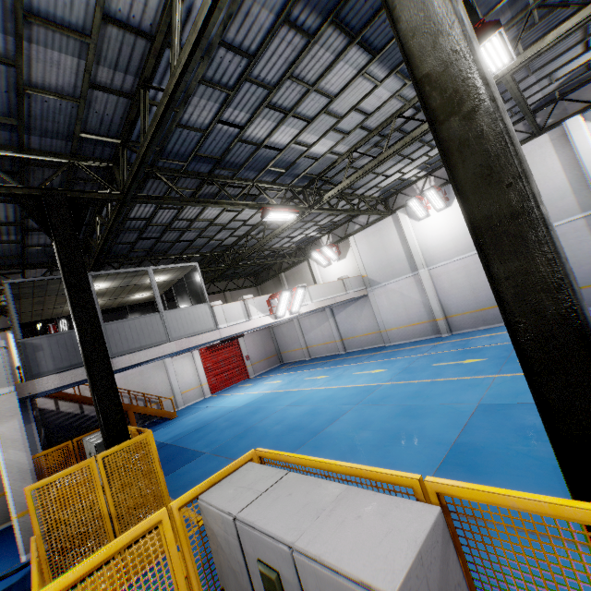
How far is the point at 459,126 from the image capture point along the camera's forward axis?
2.19 m

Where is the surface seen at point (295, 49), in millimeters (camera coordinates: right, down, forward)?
(10, -5436, 6527)

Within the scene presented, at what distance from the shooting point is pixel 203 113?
24.5ft

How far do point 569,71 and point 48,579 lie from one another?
20036 mm

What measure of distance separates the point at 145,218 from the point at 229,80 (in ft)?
22.5

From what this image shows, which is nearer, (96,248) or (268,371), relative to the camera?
(96,248)

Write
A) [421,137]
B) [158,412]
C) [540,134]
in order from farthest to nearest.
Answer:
1. [158,412]
2. [540,134]
3. [421,137]

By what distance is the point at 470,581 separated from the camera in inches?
71.7

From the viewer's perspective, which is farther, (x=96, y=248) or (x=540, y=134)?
(x=540, y=134)

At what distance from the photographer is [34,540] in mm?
4586

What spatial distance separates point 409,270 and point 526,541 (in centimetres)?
1589

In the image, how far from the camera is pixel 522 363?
7.13 ft

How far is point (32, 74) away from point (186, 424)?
15.5 meters

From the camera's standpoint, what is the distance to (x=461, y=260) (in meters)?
16.2

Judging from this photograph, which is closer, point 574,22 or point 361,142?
point 574,22

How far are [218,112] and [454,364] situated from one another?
1173 cm

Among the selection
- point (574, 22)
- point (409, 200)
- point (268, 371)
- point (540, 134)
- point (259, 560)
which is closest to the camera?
point (259, 560)

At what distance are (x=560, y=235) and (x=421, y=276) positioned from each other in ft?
20.9

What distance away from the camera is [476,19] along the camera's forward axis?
5.79 m

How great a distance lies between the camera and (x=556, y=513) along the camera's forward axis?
143 cm

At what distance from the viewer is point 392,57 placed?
7.64m

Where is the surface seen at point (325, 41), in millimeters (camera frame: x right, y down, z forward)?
(666, -5647, 6559)

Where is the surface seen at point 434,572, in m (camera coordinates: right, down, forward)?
(0.72, 1.42, 1.52)
